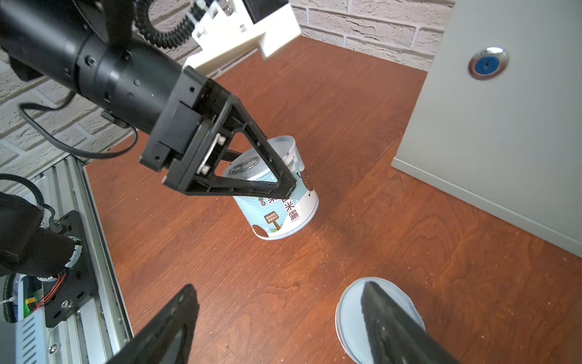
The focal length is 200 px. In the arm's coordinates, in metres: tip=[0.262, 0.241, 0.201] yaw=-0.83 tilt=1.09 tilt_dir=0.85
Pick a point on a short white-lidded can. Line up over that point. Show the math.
Short white-lidded can: at (277, 217)
Going straight down, the gripper lands at: (308, 316)
Error right in the image ≈ -0.012 m
Error up in the image ≈ 0.062 m
Image right, in the arm's axes = (cos(yaw), sin(yaw)) = (cos(-0.83), sin(-0.83)) = (0.675, -0.738)
Image up, in the arm's axes = (-sin(yaw), cos(yaw)) = (0.738, 0.675)
Move = error right · image right + error up · image up = -0.012 · (0.675, -0.738) + 0.062 · (0.738, 0.675) = (0.038, 0.051) m
Goal = tip + move = (0.262, 0.241) + (0.038, 0.051) = (0.300, 0.292) m
Length of the move = √(0.038² + 0.051²) = 0.064 m
Lined up before moving (within 0.02 m)? 0.064 ≥ 0.02, so no
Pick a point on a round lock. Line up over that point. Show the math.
Round lock: at (488, 63)
Going straight down, the gripper lands at: (308, 316)
Error right in the image ≈ 0.188 m
Error up in the image ≈ 0.168 m
Image right, in the arm's axes = (cos(yaw), sin(yaw)) = (cos(-0.83), sin(-0.83)) = (0.675, -0.738)
Image up, in the arm's axes = (-sin(yaw), cos(yaw)) = (0.738, 0.675)
Move = error right · image right + error up · image up = 0.188 · (0.675, -0.738) + 0.168 · (0.738, 0.675) = (0.251, -0.025) m
Goal = tip + move = (0.262, 0.241) + (0.251, -0.025) = (0.513, 0.216) m
Length of the move = √(0.251² + (-0.025)²) = 0.252 m
Lined up before moving (within 0.02 m)? 0.252 ≥ 0.02, so no
